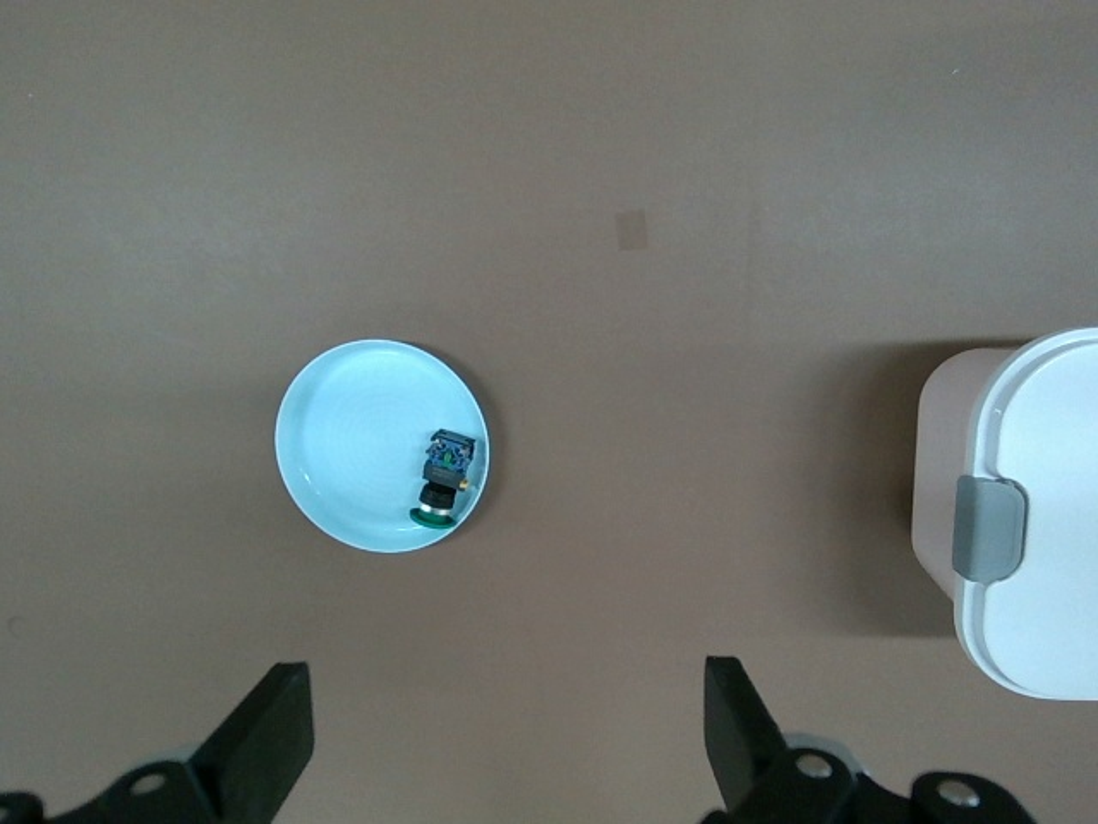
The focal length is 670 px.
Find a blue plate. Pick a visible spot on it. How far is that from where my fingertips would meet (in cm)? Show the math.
Where the fingertips would meet: pixel (512, 670), depth: about 16.4 cm
Blue plate: pixel (342, 447), depth: about 58.1 cm
Forward = object depth - fingertip depth = 58.1 - 16.4 = 41.7 cm
Right of the fingertips: about -17.5 cm
Down from the fingertips: about -3.8 cm
Straight-line distance = sqrt(forward^2 + right^2 + down^2) = sqrt(41.7^2 + (-17.5)^2 + (-3.8)^2) = 45.4 cm
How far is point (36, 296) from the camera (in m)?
0.577
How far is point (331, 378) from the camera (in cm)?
56.7
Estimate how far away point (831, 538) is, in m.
0.567
